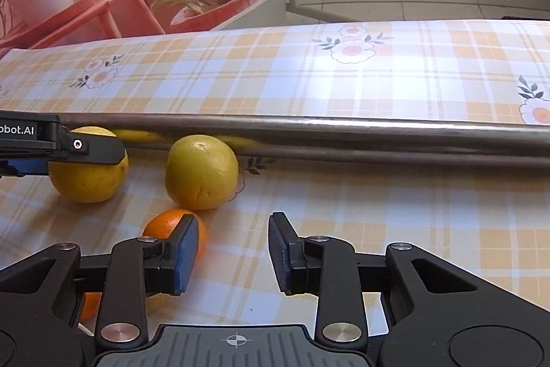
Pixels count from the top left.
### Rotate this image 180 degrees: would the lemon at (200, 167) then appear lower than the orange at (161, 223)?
Yes

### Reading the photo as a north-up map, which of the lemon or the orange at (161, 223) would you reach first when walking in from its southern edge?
The orange

